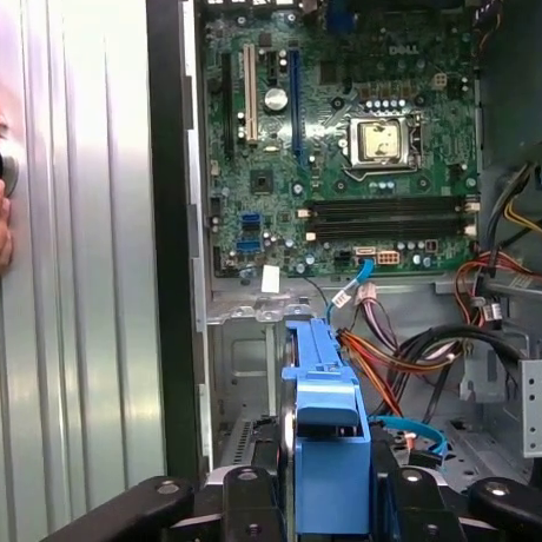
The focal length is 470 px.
width across the motherboard at column 342, row 147: 25 cm
the motherboard at column 342, row 147 camera range: 43 cm
